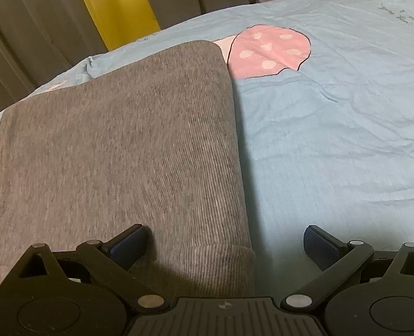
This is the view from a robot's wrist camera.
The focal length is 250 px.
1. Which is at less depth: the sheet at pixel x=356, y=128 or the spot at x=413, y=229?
spot at x=413, y=229
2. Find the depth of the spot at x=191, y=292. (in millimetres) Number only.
115
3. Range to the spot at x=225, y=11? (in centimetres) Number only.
41.3
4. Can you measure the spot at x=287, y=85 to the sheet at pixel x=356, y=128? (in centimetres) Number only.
8.1
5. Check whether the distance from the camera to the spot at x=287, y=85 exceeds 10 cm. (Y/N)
Y
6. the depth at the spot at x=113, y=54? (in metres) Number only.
0.432
